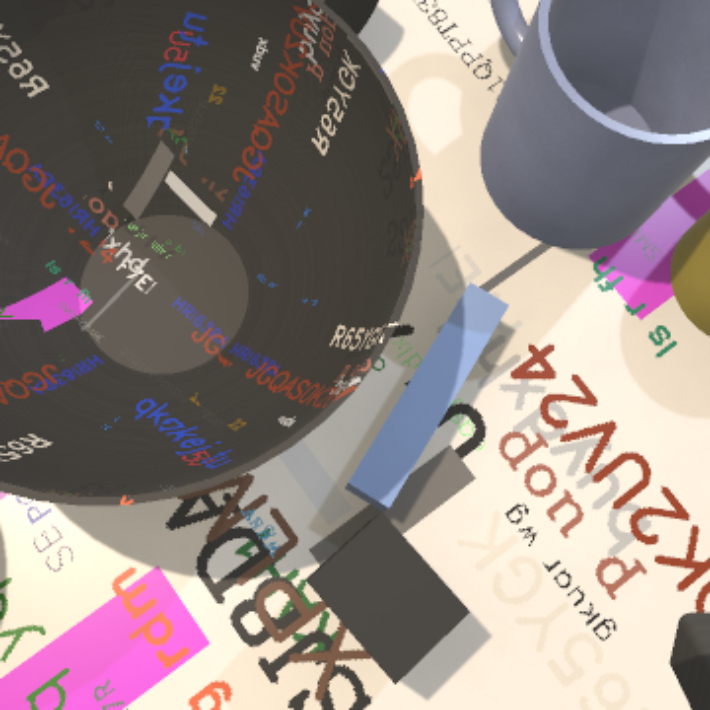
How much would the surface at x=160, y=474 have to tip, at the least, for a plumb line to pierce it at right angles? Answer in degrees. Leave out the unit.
66
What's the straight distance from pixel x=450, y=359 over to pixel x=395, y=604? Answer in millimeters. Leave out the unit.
86
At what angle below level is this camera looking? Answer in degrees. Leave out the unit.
75
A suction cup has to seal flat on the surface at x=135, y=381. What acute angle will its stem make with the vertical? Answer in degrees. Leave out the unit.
45
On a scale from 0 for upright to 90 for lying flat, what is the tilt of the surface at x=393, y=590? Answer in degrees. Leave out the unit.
90
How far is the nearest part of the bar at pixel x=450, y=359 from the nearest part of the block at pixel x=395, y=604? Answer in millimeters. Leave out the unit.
5
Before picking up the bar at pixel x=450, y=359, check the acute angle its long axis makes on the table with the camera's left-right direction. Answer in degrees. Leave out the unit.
59
